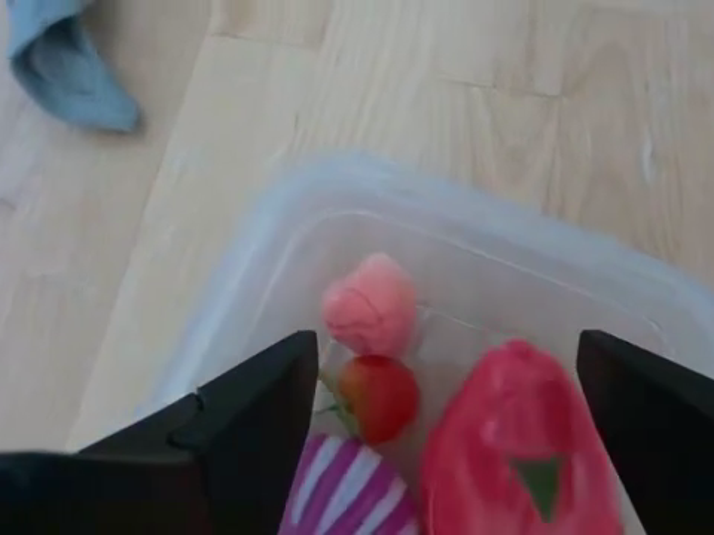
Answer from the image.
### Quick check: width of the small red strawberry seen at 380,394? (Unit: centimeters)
approximately 2.3 centimeters

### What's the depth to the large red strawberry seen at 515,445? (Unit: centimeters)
approximately 12.0 centimeters

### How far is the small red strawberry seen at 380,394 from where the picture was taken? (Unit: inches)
approximately 5.3 inches

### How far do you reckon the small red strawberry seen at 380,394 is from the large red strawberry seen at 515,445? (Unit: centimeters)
approximately 3.8 centimeters

